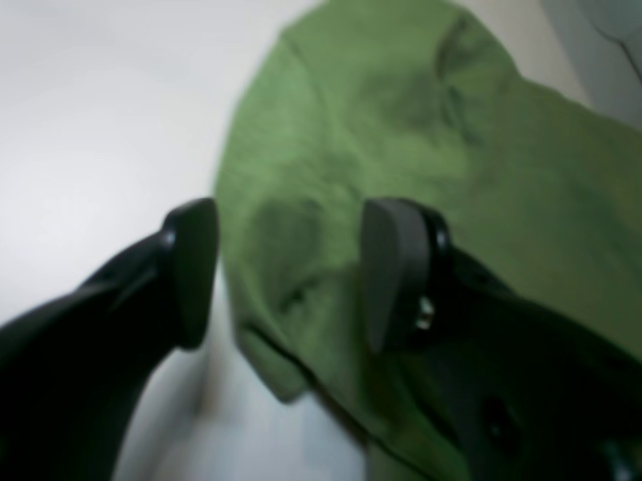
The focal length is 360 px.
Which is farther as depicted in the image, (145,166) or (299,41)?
(299,41)

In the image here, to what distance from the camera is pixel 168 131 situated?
0.510 feet

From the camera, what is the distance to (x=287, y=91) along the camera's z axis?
19.4cm

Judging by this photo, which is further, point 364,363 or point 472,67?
point 472,67

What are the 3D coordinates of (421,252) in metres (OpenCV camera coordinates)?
(0.023, 0.003, 0.085)

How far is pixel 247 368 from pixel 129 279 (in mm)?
88

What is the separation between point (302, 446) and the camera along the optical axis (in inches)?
5.78

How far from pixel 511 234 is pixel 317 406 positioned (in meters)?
0.174

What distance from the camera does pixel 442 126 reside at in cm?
24.9

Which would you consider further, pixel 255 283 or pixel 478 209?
pixel 478 209

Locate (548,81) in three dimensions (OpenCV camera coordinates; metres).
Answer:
(0.196, -0.138, 0.330)

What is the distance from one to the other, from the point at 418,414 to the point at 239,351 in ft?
0.284

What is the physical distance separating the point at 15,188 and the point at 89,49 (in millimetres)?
72

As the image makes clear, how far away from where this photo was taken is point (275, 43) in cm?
20.3

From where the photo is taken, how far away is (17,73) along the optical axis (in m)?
0.135

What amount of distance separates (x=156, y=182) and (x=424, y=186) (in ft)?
0.505

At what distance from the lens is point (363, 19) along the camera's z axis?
240 millimetres

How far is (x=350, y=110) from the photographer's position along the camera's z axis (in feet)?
0.696

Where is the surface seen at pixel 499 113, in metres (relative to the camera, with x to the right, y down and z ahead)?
(0.131, -0.093, 0.277)

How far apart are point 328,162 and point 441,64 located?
136 millimetres

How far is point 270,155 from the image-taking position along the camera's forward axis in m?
0.174
